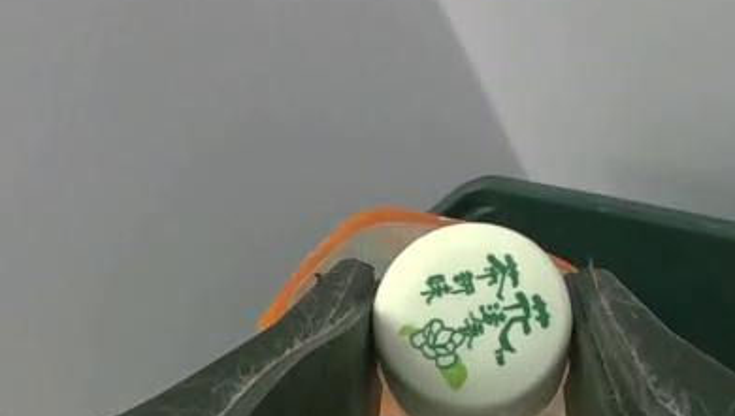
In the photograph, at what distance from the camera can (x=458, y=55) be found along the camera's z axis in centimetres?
57.6

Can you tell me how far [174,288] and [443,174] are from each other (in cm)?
19.9

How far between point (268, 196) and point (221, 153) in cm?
4.3

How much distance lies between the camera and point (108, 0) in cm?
47.4

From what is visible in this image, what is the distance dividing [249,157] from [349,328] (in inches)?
16.78

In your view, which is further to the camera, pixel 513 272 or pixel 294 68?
pixel 294 68

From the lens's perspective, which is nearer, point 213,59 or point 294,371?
point 294,371

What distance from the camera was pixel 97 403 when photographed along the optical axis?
52.9 centimetres

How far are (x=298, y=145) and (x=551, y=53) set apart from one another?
173 mm

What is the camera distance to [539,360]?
0.371 feet

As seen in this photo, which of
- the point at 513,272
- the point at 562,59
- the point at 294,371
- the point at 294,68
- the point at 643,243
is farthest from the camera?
the point at 294,68

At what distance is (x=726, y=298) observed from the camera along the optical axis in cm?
35.1

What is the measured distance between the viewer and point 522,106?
21.96 inches

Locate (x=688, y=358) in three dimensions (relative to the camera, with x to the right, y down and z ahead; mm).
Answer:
(38, 18, 93)

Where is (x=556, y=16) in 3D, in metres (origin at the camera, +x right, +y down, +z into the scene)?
(0.108, -0.110, 0.453)

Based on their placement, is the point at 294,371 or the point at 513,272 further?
the point at 513,272

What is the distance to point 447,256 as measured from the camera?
12.1 cm

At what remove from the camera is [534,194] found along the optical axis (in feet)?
1.422

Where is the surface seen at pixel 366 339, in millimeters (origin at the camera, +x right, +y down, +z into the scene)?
(0, 19, 122)

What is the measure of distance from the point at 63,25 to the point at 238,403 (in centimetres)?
42.7

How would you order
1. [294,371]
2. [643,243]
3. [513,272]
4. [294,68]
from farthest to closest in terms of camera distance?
[294,68], [643,243], [513,272], [294,371]

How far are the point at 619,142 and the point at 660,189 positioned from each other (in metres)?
0.038

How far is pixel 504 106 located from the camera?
584mm
